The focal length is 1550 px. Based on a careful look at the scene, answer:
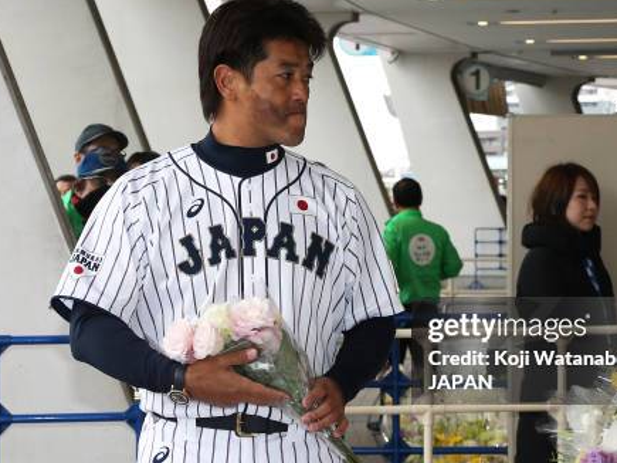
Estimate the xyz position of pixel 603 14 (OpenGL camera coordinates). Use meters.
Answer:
(4.11, 3.01, -21.62)

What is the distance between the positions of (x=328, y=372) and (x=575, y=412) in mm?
915

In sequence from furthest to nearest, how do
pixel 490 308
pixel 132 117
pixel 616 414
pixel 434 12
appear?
1. pixel 434 12
2. pixel 132 117
3. pixel 490 308
4. pixel 616 414

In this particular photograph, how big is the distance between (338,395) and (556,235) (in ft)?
10.4

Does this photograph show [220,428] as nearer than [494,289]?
Yes

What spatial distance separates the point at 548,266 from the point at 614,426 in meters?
2.42

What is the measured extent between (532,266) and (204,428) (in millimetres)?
3223

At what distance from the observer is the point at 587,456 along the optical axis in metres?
3.44

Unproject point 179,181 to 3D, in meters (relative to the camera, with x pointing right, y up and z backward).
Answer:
(-0.24, 0.09, -2.86)

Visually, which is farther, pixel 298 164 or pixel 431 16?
pixel 431 16

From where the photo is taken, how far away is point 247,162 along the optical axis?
2.87m

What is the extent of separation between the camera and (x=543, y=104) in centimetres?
3628

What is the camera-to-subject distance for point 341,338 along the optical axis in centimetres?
306

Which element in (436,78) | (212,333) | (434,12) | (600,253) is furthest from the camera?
(436,78)

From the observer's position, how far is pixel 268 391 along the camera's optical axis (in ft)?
8.59

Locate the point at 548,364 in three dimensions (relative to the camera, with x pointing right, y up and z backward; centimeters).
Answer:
(58, -32, -377)

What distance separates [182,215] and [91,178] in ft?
13.6

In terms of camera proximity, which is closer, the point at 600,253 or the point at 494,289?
the point at 600,253

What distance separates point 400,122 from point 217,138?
27.6 m

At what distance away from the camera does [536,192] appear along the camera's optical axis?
602 cm

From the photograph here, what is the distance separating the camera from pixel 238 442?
2726mm

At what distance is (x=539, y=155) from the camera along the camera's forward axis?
635 cm

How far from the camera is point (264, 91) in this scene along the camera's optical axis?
2.86 meters
